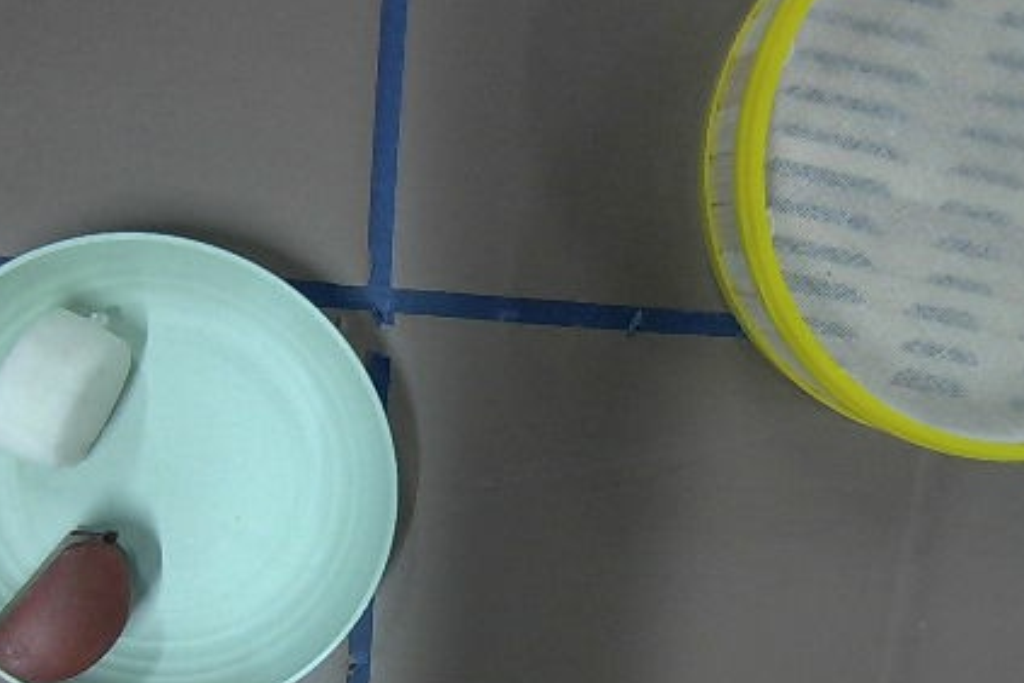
In real life, the brown bun at pixel (64, 609) is about 0.061 m long.
The real-world width of the brown bun at pixel (64, 609) is close to 0.039 m.
The distance between the lens and the plate is 0.475 m.
A string stretched from the plate at pixel (260, 500) to the white bun at pixel (59, 383) would measure 0.092 m.
A ruler laid along the white bun at pixel (59, 383) would read about 0.065 m.
